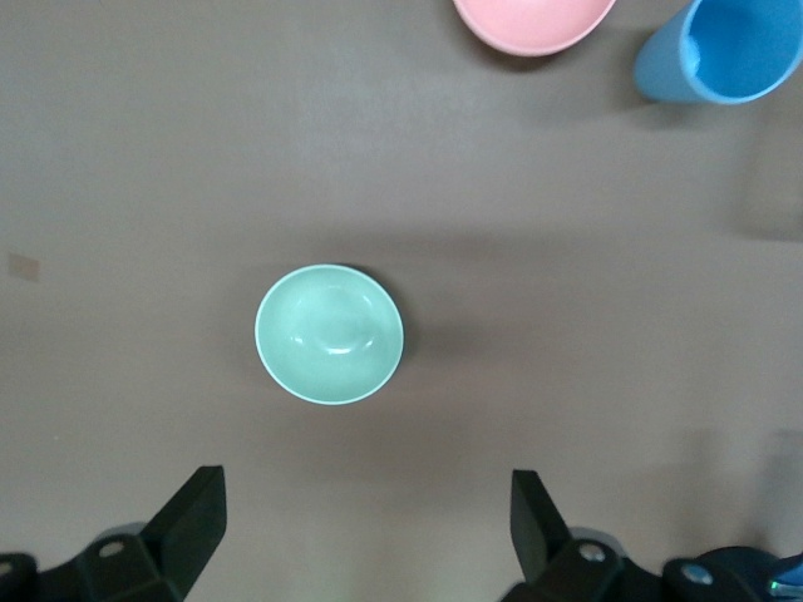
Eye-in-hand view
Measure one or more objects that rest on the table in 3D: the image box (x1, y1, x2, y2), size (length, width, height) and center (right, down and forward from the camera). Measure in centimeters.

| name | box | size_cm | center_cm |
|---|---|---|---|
| mint green bowl | [255, 265, 404, 405] | [13.1, 12.8, 4.6] | [-6.8, 2.9, 47.2] |

